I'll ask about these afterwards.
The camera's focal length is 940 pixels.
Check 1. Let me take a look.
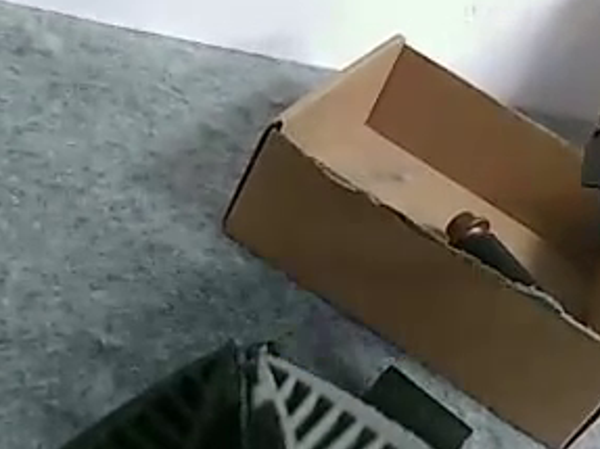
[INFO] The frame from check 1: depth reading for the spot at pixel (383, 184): 43.5 centimetres
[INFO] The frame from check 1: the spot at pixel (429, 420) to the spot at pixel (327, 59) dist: 26.8 centimetres
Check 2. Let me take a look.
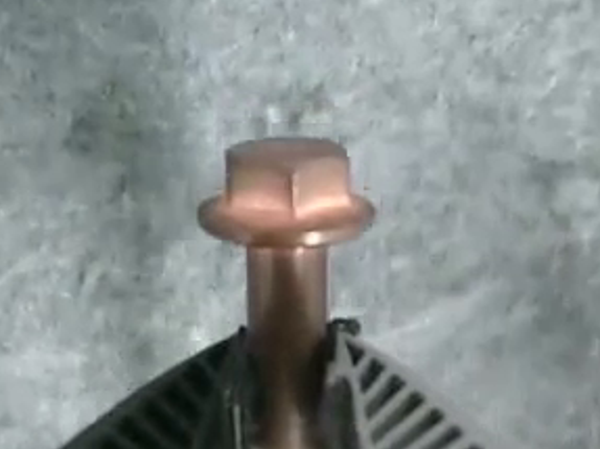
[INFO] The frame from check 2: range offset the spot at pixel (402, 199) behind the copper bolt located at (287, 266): 3.4 centimetres
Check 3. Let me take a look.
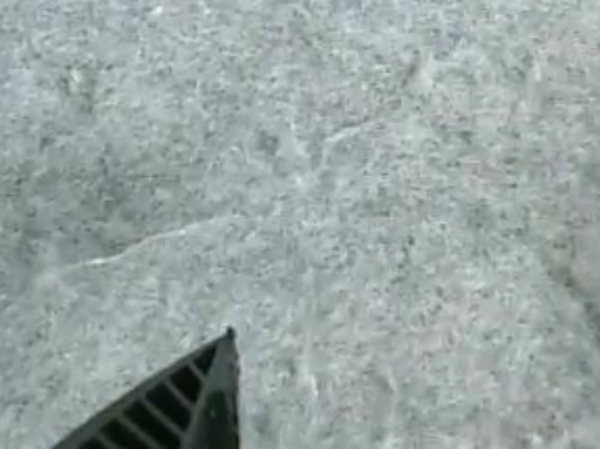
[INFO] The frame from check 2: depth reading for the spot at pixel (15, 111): 15.4 centimetres
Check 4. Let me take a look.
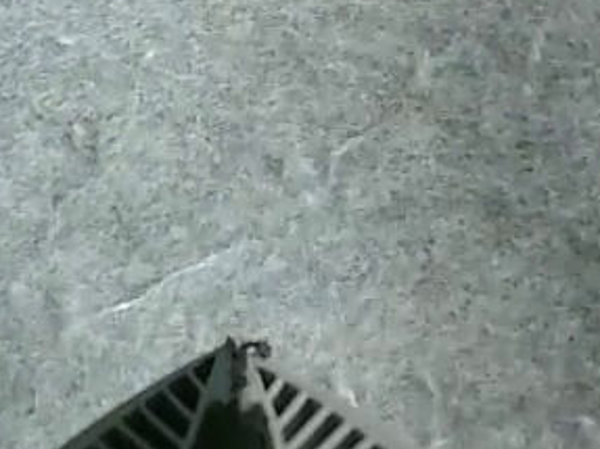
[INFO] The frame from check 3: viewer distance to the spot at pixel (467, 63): 23.9 centimetres
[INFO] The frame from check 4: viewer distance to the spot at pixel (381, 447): 10.5 centimetres
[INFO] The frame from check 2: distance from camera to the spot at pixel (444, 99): 15.5 centimetres
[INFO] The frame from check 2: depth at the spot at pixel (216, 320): 15.9 centimetres
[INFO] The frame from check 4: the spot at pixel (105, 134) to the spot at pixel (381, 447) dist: 13.1 centimetres
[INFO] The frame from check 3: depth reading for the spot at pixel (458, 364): 21.2 centimetres
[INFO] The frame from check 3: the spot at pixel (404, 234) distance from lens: 21.8 centimetres
